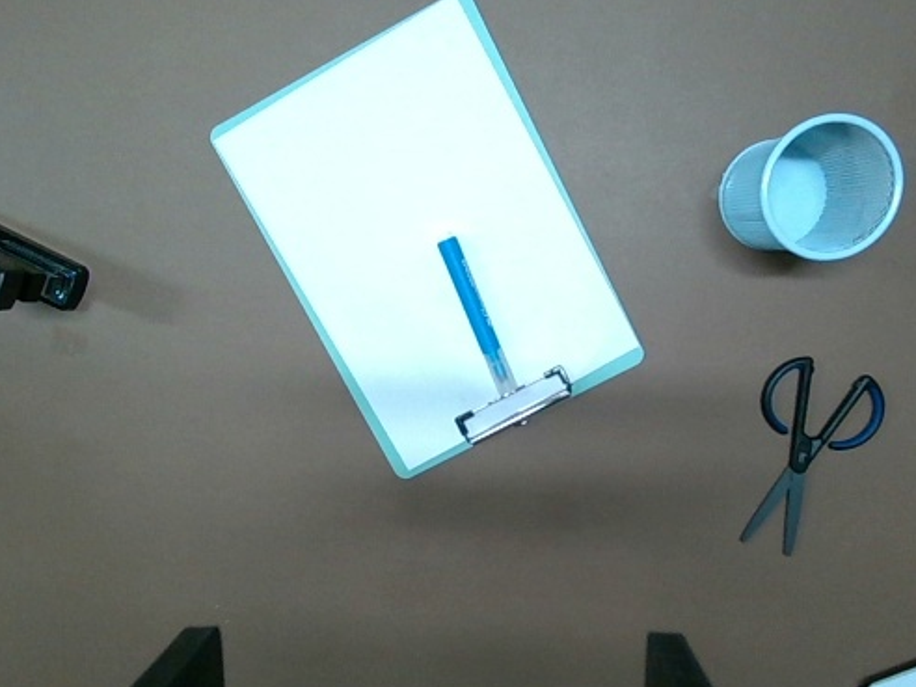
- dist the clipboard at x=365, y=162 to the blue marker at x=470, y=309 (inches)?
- ~5.4 in
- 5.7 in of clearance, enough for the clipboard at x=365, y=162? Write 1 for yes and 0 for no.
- 0
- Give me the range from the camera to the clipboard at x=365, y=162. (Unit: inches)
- ~21.5 in
